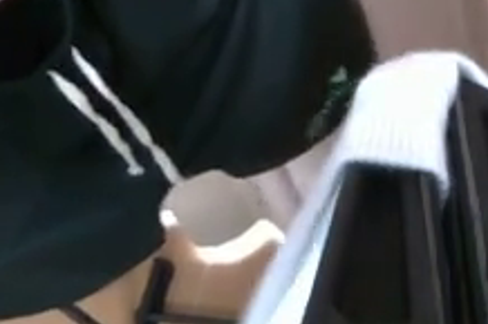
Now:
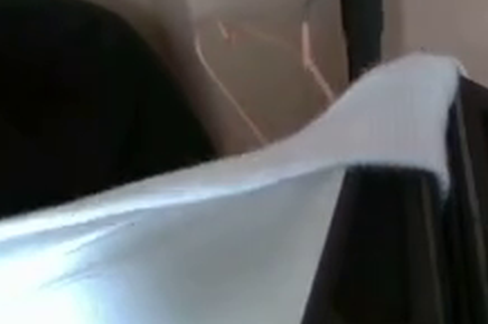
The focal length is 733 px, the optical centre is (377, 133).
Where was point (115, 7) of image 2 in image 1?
out of view
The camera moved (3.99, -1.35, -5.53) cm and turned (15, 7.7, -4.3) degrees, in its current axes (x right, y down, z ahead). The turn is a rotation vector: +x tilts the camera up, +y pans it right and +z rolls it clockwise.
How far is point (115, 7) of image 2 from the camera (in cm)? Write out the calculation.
Match in image 1: out of view, so can't triangulate
Estimated depth ≈ 72.8 cm
